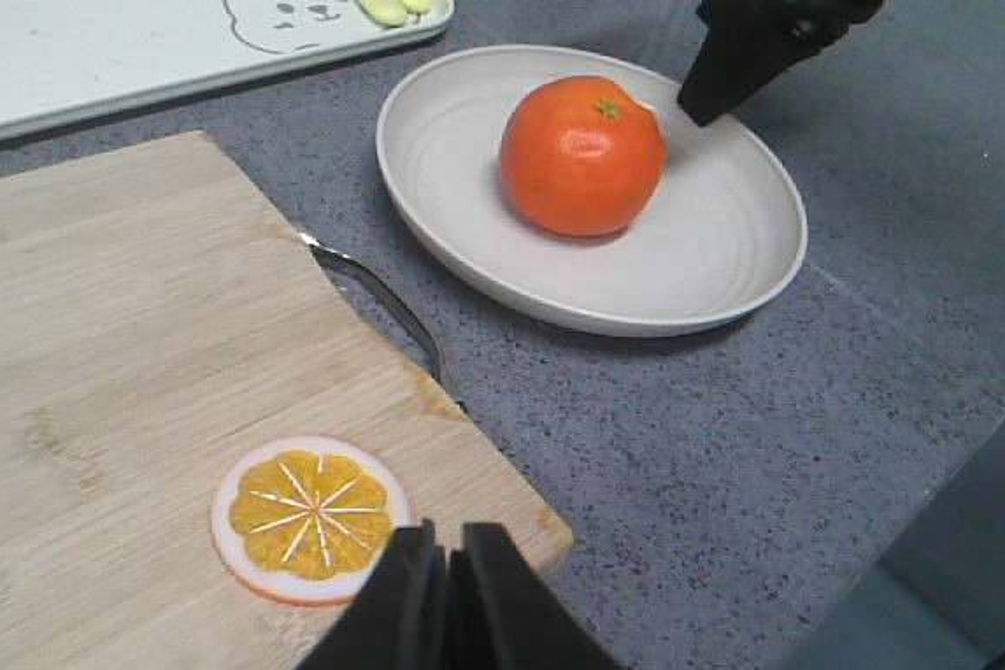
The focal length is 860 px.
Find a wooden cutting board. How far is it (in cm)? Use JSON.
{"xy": [107, 323], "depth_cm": 29.6}
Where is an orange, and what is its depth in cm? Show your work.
Position in the image: (583, 149)
Opposite edges: (518, 107), (642, 208)
Size in pixels = √((642 - 518)² + (208 - 107)²) = 160 px
Real size ≈ 7.0 cm
Distance = focal length · real size / size in pixels = 860 · 7.0 / 160 = 37.6 cm
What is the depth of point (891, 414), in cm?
36.0
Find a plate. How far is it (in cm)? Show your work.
Position in the image: (716, 244)
Opposite edges: (377, 122), (801, 263)
Size in pixels = √((801 - 377)² + (263 - 122)²) = 447 px
Real size ≈ 19.6 cm
Distance = focal length · real size / size in pixels = 860 · 19.6 / 447 = 37.7 cm
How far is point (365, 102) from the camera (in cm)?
44.3
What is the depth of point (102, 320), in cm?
29.6
